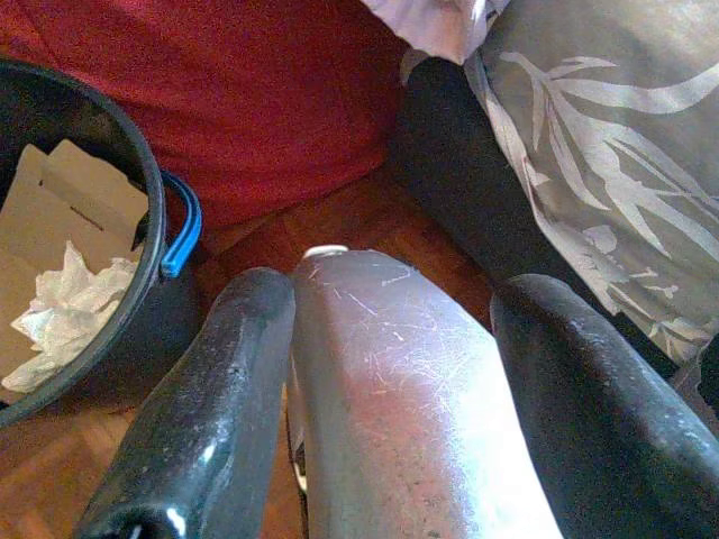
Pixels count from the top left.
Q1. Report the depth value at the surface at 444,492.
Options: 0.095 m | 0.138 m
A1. 0.095 m

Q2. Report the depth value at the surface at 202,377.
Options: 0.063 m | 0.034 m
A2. 0.063 m

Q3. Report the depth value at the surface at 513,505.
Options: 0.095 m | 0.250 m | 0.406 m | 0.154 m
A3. 0.095 m

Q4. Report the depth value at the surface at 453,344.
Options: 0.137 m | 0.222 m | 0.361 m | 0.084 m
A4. 0.137 m

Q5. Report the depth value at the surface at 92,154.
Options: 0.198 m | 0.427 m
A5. 0.427 m

